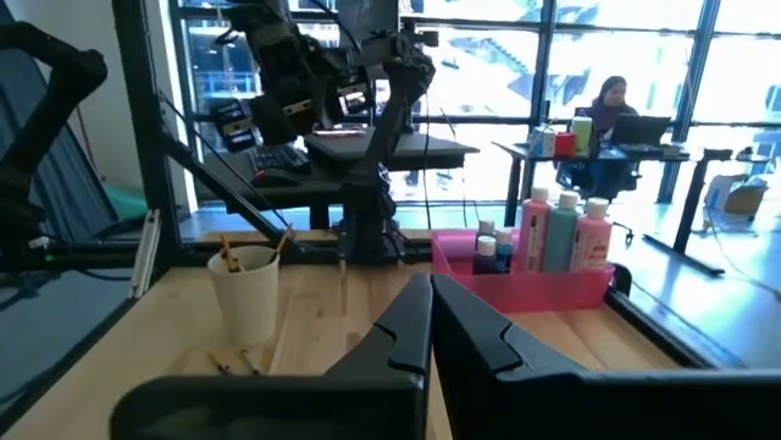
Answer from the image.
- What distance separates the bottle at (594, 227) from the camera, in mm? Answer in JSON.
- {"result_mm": 563}
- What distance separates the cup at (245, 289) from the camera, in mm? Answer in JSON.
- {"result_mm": 462}
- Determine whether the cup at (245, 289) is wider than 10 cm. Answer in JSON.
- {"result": false}
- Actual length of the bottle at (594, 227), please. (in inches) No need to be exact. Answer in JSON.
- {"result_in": 4}
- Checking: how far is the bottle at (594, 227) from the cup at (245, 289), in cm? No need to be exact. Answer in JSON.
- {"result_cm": 47}
